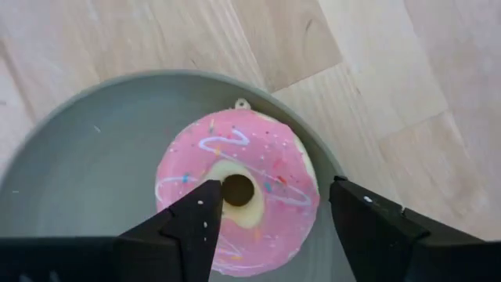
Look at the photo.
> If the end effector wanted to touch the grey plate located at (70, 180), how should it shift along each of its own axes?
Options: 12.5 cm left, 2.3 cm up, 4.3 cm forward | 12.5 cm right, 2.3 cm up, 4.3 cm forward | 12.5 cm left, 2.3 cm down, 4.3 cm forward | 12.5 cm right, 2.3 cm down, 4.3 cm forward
12.5 cm left, 2.3 cm down, 4.3 cm forward
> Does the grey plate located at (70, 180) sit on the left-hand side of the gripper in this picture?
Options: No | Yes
Yes
